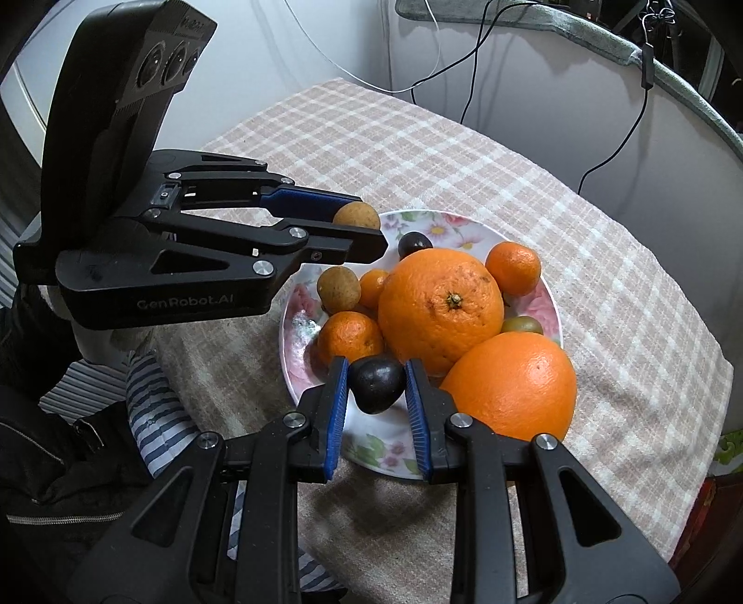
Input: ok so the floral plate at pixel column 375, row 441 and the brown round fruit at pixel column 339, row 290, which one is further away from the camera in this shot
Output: The brown round fruit
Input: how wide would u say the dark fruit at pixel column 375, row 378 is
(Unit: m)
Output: 0.023m
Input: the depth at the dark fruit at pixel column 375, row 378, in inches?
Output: 4.3in
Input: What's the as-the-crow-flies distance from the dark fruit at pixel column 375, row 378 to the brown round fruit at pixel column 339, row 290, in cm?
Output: 7.4cm
